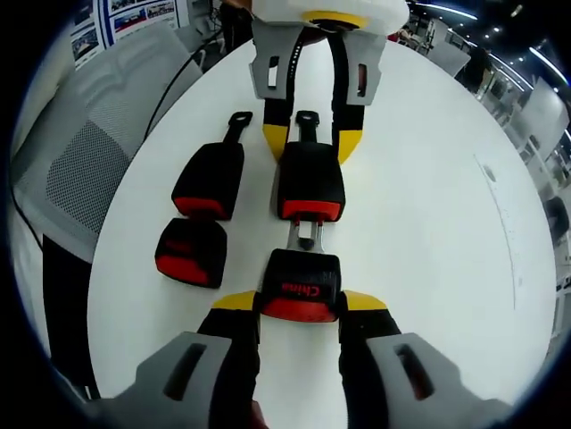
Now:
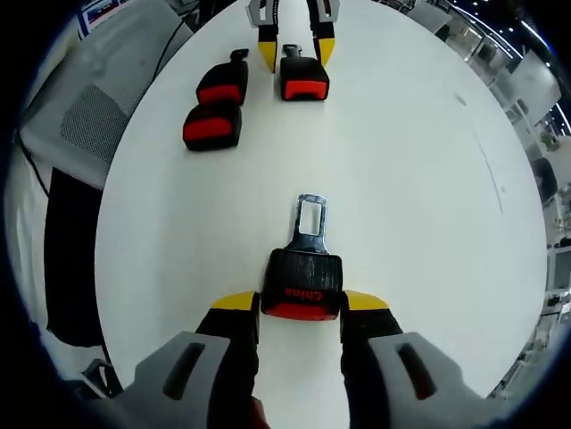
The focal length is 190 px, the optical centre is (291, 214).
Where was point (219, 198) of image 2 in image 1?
hidden
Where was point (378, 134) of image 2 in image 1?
[396, 266]
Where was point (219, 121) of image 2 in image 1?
[192, 265]
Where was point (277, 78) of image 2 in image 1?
[279, 170]
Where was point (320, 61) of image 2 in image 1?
[337, 156]
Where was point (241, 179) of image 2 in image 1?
hidden
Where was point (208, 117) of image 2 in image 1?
[180, 255]
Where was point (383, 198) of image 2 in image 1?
hidden
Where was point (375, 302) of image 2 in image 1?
on the gripper
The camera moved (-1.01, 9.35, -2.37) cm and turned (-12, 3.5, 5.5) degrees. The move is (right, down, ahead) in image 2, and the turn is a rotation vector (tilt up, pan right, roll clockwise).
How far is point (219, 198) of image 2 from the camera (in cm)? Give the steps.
In image 1: hidden, so can't triangulate
Depth: about 14.6 cm
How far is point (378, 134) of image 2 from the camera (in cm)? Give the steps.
In image 1: (396, 266)
Lens distortion: too large to triangulate
Depth: about 18.0 cm
